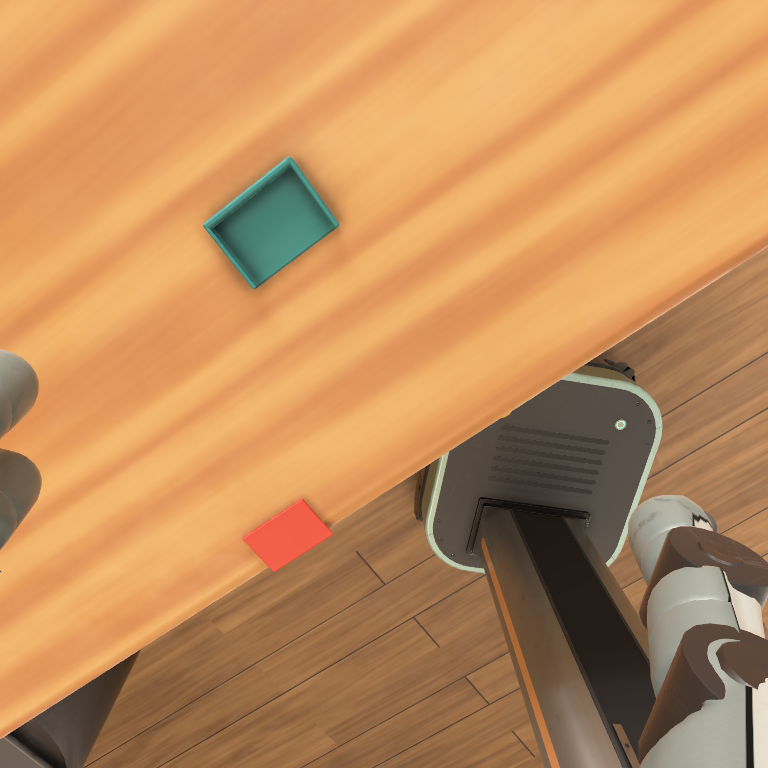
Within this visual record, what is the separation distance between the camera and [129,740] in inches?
64.55

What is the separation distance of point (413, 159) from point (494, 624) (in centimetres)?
145.3

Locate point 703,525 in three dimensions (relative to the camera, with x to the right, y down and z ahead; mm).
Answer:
(69, 30, 121)

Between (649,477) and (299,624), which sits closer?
(649,477)

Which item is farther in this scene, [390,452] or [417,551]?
[417,551]

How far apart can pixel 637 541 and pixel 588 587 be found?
2.913ft

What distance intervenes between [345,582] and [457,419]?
1.18 metres

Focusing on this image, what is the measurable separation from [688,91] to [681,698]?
1.254 feet

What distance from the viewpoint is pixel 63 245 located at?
368 mm

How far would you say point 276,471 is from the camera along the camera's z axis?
425 millimetres

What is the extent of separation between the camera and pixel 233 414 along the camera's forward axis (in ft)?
1.34

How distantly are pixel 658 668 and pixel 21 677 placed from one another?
0.57 metres

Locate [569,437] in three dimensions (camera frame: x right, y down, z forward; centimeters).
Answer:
(35.7, 10.3, 108.2)

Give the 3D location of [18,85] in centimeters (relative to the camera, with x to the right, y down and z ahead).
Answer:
(-21.9, -17.9, 33.8)

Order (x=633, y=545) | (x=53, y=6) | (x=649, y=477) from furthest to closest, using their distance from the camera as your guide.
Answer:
(x=649, y=477)
(x=53, y=6)
(x=633, y=545)

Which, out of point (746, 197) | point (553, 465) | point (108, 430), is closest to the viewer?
point (746, 197)

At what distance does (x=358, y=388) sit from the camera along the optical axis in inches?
15.96

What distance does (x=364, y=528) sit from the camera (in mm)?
1428

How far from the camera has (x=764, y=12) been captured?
0.34m

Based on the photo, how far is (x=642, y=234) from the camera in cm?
37.5

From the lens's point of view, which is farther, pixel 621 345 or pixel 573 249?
pixel 621 345

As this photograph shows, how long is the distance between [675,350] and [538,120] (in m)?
1.11

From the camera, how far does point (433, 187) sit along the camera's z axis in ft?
1.19
